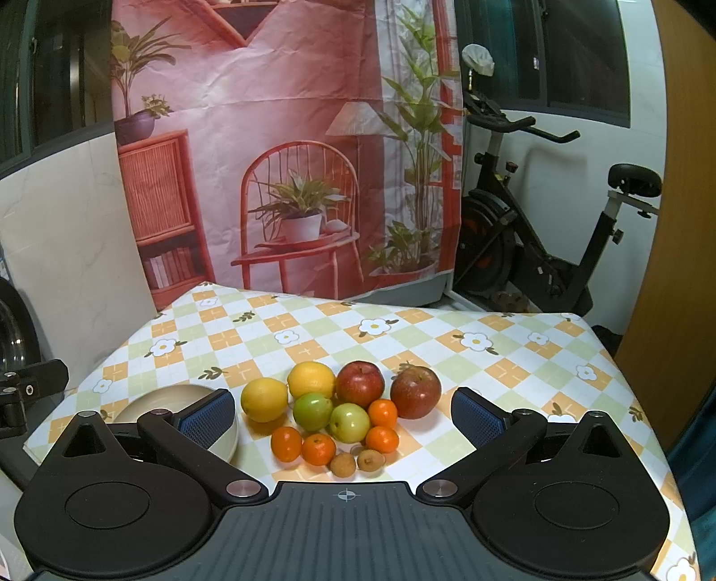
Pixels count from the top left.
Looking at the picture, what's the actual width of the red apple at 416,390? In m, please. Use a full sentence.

The width across the red apple at 416,390 works out to 0.062 meters.

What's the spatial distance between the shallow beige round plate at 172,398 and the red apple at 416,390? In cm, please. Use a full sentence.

The distance separating the shallow beige round plate at 172,398 and the red apple at 416,390 is roughly 33.4 centimeters.

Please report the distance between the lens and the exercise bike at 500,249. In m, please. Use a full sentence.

The range from the camera to the exercise bike at 500,249 is 1.309 meters.

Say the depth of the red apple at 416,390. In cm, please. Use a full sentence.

Seen from the camera, the red apple at 416,390 lies at a depth of 37.6 centimeters.

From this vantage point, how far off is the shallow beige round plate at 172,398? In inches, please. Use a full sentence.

Looking through the camera, the shallow beige round plate at 172,398 is about 16.7 inches away.

